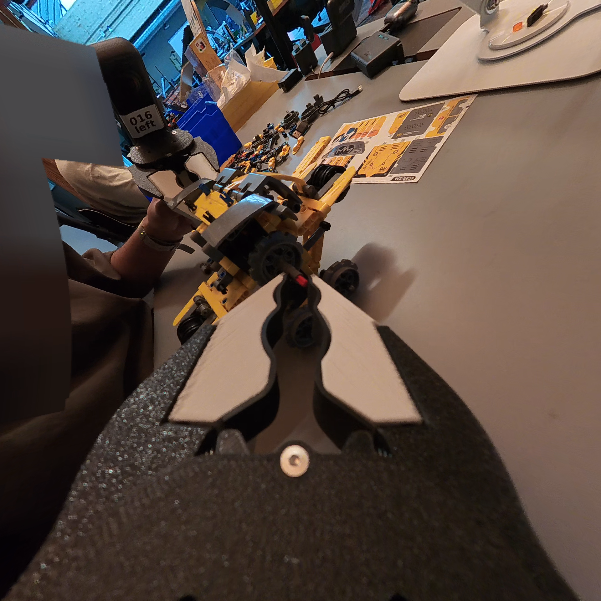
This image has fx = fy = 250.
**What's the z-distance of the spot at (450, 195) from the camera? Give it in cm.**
22.2 cm

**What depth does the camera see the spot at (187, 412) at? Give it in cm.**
6.5 cm

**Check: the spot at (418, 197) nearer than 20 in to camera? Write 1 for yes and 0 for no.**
1

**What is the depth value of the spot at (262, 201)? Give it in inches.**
5.7 in

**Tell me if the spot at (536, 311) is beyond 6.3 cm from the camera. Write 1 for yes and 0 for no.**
1

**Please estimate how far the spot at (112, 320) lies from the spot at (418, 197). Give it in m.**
0.399 m

